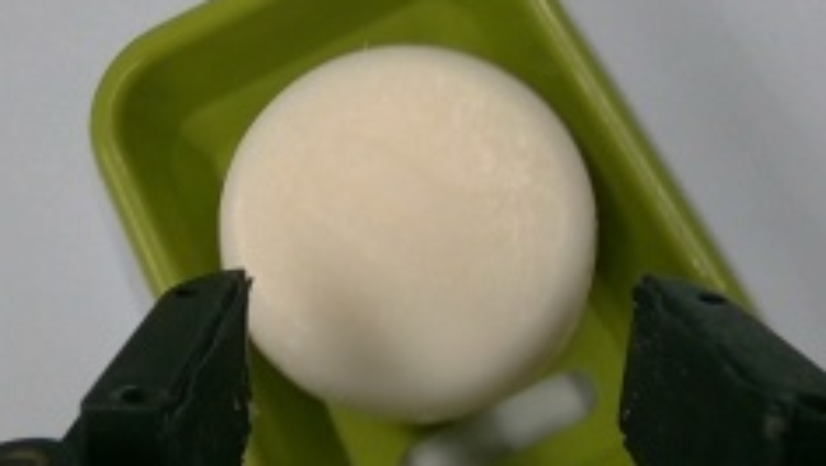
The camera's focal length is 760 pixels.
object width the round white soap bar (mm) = 62
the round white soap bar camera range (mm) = 121
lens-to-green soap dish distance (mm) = 163
